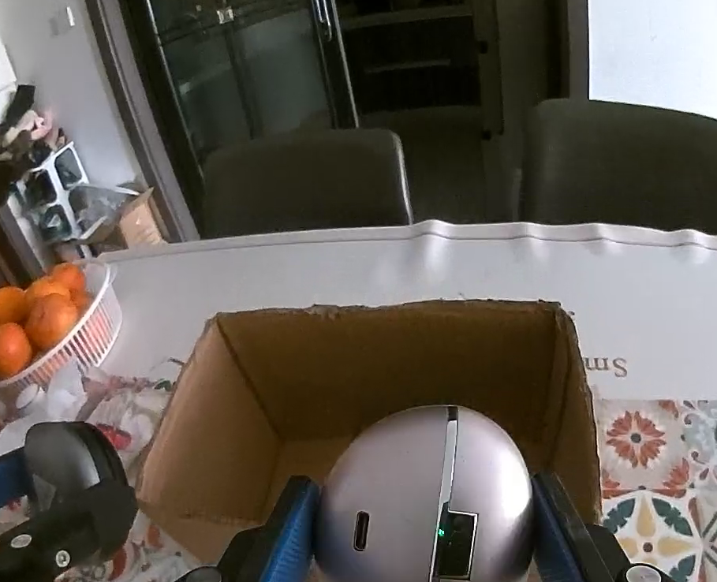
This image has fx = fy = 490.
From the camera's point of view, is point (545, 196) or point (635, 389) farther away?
Point (545, 196) is further.

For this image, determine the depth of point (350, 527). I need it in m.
It's roughly 0.096 m from the lens.

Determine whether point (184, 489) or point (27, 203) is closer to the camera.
point (184, 489)

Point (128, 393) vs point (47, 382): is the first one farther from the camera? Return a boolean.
false

